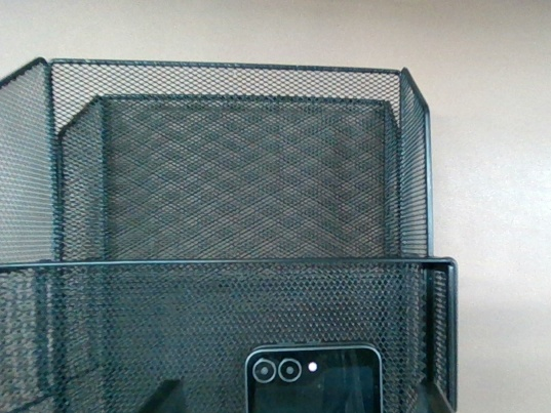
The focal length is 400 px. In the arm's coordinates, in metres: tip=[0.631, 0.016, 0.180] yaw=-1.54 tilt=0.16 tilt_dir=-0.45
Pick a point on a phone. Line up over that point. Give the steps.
Phone: pixel (313, 395)
Where the gripper would land: (303, 362)
Gap right in the picture ~ 0.004 m
Gap up in the picture ~ -0.018 m
Picture right, in the arm's axes = (cos(yaw), sin(yaw)) = (cos(-1.54), sin(-1.54)) = (0.031, -1.000)
Picture up, in the arm's axes = (-sin(yaw), cos(yaw)) = (1.000, 0.031)
Move = gap right * picture right + gap up * picture up = 0.004 * (0.031, -1.000) + (-0.018) * (1.000, 0.031) = (-0.018, -0.005) m
Target = tip + move = (0.631, 0.016) + (-0.018, -0.005) = (0.613, 0.011) m
Distance to move = sqrt((-0.018)**2 + (-0.005)**2) = 0.019 m
Lined up to begin with (within 0.02 m)? 0.019 < 0.02, so yes
